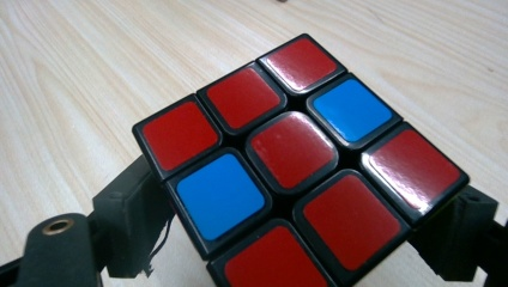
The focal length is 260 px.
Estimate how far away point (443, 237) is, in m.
0.067
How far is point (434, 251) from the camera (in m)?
0.071
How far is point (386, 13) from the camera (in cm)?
21.6
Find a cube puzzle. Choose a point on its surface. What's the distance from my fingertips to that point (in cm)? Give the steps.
Where the fingertips would meet: at (274, 158), depth: about 11.2 cm
Cube puzzle: at (303, 178), depth: about 6.1 cm
Ahead = object depth - fingertip depth = 6.1 - 11.2 = -5.1 cm
Right of the fingertips: about 0.3 cm
Down from the fingertips: about 0.2 cm
Straight-line distance = sqrt(ahead^2 + right^2 + down^2) = sqrt((-5.1)^2 + 0.3^2 + 0.2^2) = 5.1 cm
